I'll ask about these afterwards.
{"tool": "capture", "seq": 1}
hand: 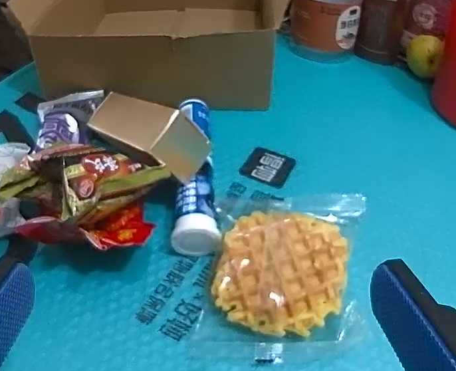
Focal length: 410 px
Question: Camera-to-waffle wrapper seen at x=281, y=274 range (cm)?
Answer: It's roughly 24.1 cm from the lens.

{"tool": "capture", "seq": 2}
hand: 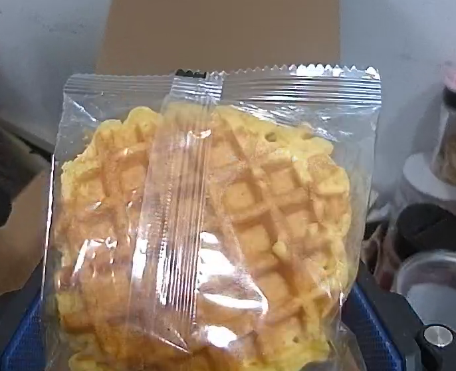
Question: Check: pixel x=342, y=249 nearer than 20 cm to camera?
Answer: yep

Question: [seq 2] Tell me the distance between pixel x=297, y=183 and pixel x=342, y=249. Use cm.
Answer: It's about 2.0 cm.

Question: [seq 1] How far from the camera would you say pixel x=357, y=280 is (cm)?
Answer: It's roughly 26.6 cm from the lens.

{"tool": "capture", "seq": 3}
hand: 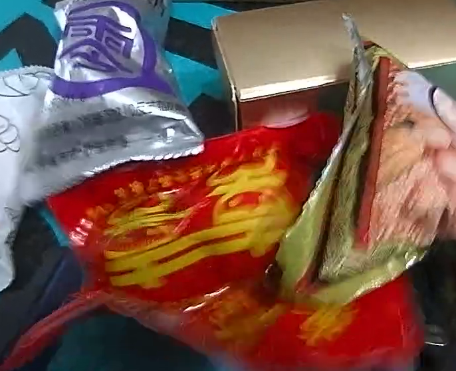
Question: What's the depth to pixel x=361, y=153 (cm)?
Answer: The depth is 9.2 cm.

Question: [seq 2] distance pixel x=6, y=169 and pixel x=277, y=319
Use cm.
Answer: Roughly 80.9 cm.

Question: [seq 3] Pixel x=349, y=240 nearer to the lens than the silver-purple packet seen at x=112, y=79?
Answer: yep

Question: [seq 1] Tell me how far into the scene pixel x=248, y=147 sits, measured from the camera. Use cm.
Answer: I'd say 35.6 cm.

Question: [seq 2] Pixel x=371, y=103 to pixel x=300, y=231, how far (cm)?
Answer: They're about 4.5 cm apart.

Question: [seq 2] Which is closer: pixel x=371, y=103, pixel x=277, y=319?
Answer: Pixel x=277, y=319 is closer.

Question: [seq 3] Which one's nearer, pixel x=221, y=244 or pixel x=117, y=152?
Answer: Pixel x=221, y=244 is in front.

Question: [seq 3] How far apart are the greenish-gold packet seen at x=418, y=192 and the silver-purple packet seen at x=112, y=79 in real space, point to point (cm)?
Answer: It's about 9.9 cm.

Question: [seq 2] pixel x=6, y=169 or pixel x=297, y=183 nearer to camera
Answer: Pretty sure it's pixel x=297, y=183.

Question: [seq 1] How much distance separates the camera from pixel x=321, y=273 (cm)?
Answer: About 24.1 cm from the camera.

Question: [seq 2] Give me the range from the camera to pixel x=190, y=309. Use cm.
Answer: It's roughly 9.0 cm from the lens.

